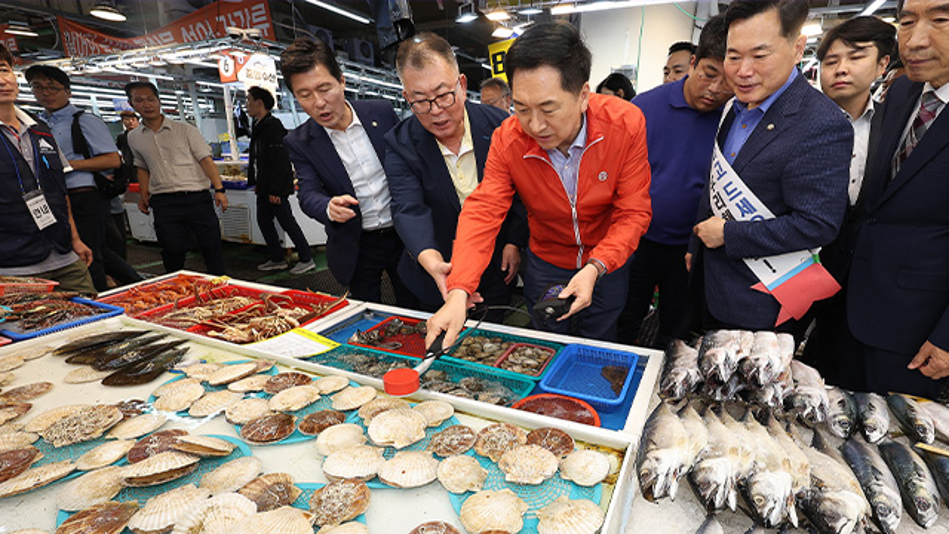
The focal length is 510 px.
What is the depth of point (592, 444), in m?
0.917
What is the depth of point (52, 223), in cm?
185.5
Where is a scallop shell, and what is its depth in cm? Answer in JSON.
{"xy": [159, 469], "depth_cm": 85.3}
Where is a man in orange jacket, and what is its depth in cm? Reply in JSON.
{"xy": [559, 189], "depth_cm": 131.0}
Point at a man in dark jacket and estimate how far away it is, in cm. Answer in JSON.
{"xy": [273, 184], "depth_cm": 379.9}
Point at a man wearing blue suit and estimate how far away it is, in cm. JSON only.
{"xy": [442, 175], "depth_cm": 157.5}
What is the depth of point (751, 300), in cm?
128.1
